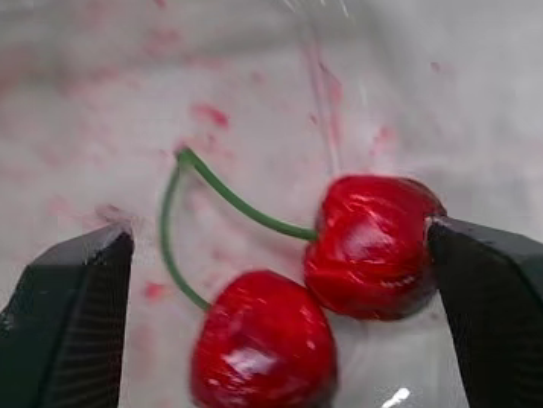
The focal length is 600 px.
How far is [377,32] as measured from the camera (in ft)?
0.46

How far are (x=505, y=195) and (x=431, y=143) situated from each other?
0.02m

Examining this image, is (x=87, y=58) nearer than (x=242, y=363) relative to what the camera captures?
No

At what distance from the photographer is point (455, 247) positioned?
94 mm

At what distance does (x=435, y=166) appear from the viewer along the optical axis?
0.14 meters

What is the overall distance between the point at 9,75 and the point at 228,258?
0.06 metres

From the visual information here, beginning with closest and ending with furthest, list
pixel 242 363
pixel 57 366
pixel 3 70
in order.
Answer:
pixel 57 366 → pixel 242 363 → pixel 3 70

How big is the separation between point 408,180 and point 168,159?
5.3cm

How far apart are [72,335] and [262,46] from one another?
0.297 ft

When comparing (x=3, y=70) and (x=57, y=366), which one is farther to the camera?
(x=3, y=70)

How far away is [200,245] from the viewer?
13.2 centimetres

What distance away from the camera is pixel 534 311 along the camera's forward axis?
7.1 cm

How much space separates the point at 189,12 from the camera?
134 mm

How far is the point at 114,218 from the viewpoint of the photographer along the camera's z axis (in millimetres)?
129

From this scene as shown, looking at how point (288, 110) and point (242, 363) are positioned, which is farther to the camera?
point (288, 110)

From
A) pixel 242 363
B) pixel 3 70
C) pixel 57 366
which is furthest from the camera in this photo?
pixel 3 70

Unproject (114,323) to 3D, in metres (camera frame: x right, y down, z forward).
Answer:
(-0.025, 0.019, 0.093)

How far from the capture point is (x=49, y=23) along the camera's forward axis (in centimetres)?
12.7

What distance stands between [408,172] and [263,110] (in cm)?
3.6

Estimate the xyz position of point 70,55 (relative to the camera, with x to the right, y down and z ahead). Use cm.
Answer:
(-4.5, -3.3, 12.8)

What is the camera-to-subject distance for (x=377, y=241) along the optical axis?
4.55 inches

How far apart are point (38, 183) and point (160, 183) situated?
26 millimetres

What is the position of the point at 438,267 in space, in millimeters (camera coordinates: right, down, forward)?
(28, 11, 102)
